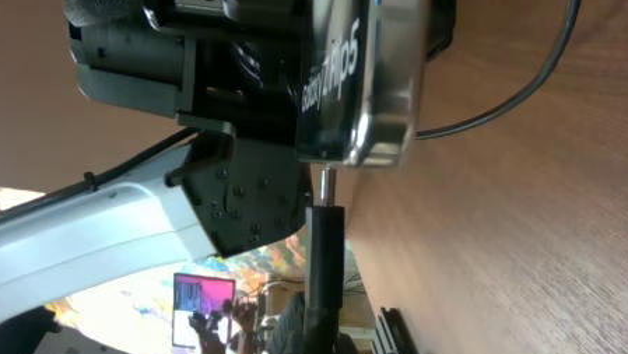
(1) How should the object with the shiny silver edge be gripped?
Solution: Hold it gently by its edges so the glossy surface doesn't get scratched.
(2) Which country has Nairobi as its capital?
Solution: Kenya
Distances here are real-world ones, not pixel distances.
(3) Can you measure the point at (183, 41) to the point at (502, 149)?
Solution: My estimate is 28.8 centimeters.
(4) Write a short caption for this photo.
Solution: A robot arm works above a wooden surface, with a colourful wall in the background.
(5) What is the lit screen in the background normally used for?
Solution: Displaying images or information
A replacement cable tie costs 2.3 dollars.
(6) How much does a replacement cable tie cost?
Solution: 2.3 dollars
